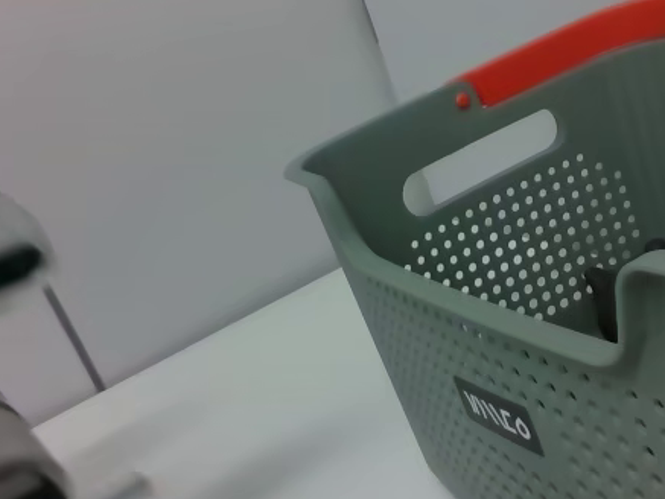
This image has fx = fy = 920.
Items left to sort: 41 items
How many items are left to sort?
There are 41 items left to sort.
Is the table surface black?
No, the table surface is white.
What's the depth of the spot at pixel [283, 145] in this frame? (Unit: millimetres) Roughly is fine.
887
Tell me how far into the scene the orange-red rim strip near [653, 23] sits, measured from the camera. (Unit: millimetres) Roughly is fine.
533
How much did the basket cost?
I can't tell the basket's price from the photo.
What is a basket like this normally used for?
Holding and carrying items.
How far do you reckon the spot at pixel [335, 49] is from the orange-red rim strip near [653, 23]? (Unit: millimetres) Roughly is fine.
403
